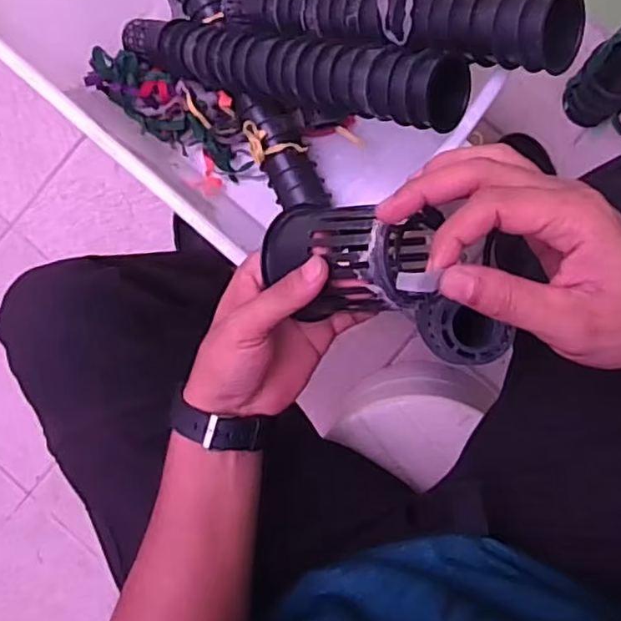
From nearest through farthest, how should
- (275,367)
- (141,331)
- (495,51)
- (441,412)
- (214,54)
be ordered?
(275,367) → (141,331) → (495,51) → (441,412) → (214,54)

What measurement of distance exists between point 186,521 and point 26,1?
67.1cm

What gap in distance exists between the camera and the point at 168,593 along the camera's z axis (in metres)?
0.39

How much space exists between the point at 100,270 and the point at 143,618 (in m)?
0.25

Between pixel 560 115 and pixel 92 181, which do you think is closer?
pixel 560 115

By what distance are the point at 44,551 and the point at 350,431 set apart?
62.4 centimetres

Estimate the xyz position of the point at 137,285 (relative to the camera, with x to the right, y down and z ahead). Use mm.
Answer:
(-134, -21, 505)

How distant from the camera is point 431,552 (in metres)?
0.44

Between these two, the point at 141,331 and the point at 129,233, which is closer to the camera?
the point at 141,331

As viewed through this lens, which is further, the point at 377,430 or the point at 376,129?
the point at 376,129

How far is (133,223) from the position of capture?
99.6cm

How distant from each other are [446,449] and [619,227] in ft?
1.32

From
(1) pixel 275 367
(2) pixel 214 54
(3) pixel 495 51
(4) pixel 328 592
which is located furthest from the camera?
(2) pixel 214 54

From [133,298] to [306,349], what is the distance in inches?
6.31

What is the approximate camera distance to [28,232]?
1.02m

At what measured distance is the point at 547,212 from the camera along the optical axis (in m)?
0.27

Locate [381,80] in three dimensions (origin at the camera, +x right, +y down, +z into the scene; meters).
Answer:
(0.072, -0.230, 0.611)

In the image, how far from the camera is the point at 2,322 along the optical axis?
0.50 metres

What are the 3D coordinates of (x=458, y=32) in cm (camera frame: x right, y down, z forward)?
(14.3, -26.9, 58.4)

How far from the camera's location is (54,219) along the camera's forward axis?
1019 millimetres

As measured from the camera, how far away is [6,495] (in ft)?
3.35

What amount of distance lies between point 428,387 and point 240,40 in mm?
477

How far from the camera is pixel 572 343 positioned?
273 mm
